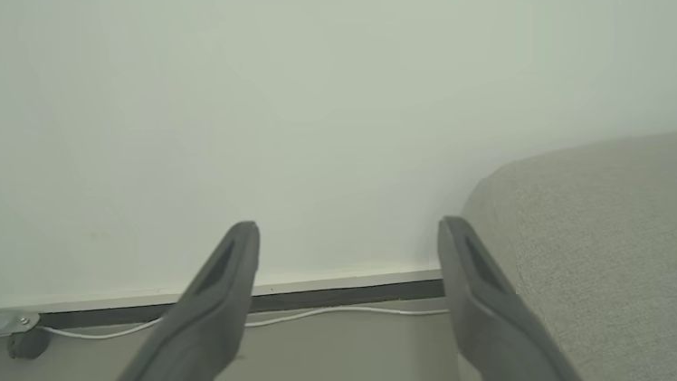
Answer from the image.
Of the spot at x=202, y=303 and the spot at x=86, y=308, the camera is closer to the spot at x=202, y=303.
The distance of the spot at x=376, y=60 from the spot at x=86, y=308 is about 709 millimeters.
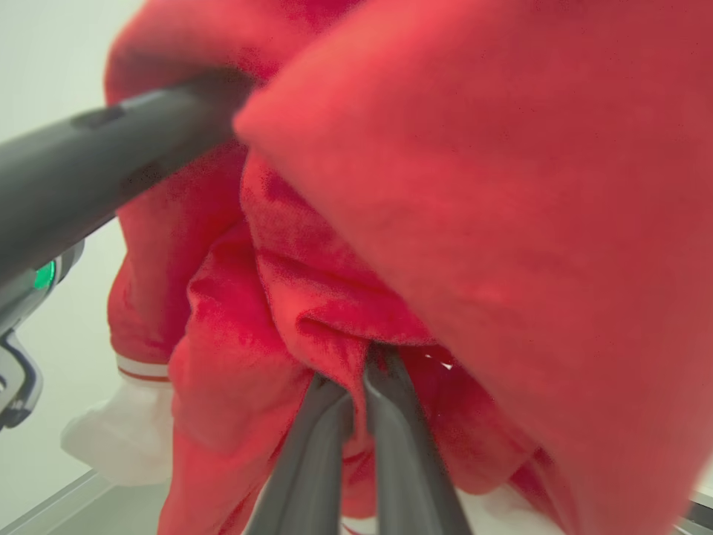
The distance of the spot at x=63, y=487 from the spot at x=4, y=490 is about 93 millimeters.
